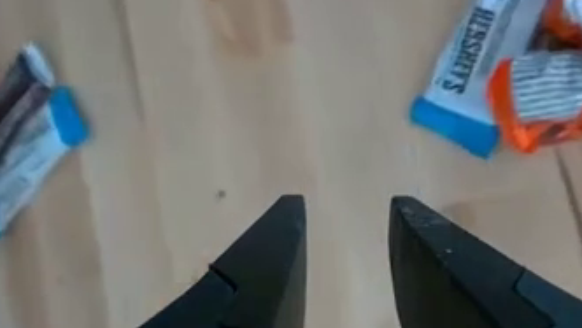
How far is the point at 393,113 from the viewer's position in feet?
0.729

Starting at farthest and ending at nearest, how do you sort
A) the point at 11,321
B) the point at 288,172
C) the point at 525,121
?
the point at 11,321 → the point at 288,172 → the point at 525,121

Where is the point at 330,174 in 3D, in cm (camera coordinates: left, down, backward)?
(-1.6, 0.4, -23.5)

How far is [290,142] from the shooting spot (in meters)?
0.244

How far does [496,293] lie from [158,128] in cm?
22.9

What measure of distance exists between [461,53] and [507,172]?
0.150 ft

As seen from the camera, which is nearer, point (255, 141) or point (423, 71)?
point (423, 71)

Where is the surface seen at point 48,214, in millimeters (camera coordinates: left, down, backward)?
(131, 27, -313)

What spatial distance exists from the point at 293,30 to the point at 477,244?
17.6 cm

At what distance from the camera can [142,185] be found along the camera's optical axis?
0.282m

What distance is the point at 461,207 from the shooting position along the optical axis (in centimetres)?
21.1

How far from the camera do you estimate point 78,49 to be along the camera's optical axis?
30.2cm

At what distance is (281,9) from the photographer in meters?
0.245

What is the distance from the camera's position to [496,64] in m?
0.192

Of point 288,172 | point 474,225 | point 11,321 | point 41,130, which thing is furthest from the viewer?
point 11,321

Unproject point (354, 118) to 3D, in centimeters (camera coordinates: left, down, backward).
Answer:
(-2.6, -1.9, -23.0)

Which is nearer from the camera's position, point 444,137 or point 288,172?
point 444,137

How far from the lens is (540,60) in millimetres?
176

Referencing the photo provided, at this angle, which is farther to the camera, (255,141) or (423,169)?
(255,141)

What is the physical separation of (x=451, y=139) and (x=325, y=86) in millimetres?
58

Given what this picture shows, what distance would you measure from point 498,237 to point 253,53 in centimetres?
12.8

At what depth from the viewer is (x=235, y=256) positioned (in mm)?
80

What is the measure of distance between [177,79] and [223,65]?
0.027 m
